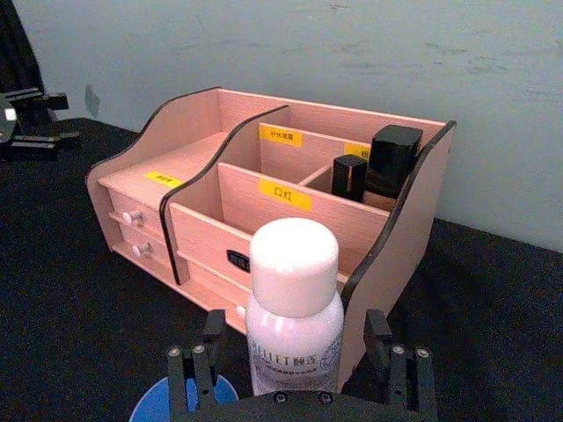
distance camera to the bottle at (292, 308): 132 millimetres
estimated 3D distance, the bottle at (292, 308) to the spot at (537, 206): 351 millimetres
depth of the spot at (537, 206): 359 millimetres
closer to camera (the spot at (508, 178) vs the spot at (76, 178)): the spot at (508, 178)
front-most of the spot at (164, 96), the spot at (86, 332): the spot at (86, 332)
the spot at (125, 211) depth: 341 millimetres
